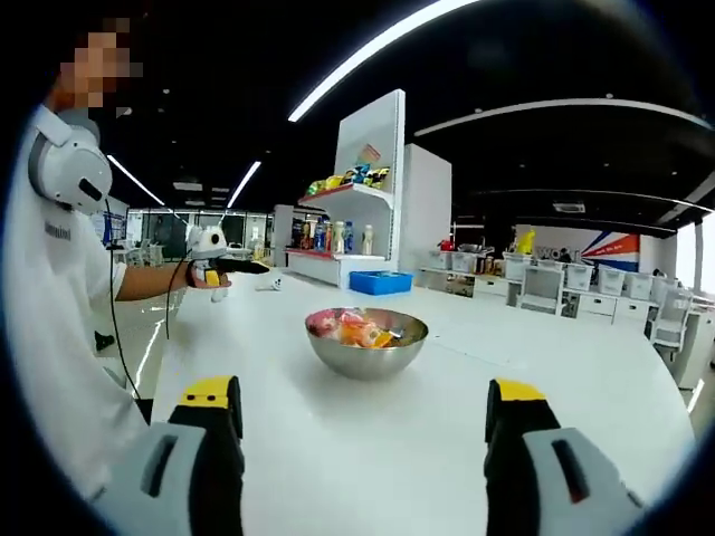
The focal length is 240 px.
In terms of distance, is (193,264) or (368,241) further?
(368,241)

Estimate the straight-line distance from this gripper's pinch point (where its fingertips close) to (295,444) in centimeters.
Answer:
17.6

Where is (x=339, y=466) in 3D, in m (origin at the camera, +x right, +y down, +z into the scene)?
(-0.029, 0.196, 0.172)

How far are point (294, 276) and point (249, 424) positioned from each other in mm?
1325

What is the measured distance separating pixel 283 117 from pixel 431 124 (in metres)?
2.107

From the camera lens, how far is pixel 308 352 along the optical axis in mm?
442

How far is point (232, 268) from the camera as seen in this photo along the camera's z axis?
1.542 ft

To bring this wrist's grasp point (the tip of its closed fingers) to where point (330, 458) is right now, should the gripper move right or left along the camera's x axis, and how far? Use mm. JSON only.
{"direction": "left", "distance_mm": 51}

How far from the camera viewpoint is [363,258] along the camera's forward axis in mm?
1231

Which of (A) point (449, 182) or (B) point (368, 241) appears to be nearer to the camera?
(B) point (368, 241)

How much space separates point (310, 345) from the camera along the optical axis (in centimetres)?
47.6

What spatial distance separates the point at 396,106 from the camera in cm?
127.8

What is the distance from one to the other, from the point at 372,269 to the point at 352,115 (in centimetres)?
134.6

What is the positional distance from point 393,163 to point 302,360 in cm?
124.5

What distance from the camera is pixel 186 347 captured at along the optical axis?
35.0 cm

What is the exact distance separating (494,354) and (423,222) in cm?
299.1

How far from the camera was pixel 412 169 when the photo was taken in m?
3.053

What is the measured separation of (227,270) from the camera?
1.548 feet

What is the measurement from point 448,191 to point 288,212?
5566 mm

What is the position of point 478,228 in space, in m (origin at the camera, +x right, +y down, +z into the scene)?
(3.340, -1.236, 6.518)

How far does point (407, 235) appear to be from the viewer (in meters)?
3.112

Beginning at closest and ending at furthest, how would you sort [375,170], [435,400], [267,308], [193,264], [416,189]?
[435,400] → [193,264] → [267,308] → [375,170] → [416,189]

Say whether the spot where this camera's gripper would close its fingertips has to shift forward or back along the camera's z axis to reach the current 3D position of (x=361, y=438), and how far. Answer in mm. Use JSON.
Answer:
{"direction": "forward", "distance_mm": 91}

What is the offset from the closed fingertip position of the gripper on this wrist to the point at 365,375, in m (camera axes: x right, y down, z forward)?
(-0.015, 0.097, 0.185)

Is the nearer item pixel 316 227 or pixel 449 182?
pixel 316 227

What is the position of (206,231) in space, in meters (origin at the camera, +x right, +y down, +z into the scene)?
(-0.356, -0.082, 0.424)

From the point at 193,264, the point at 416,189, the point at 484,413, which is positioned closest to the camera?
the point at 484,413
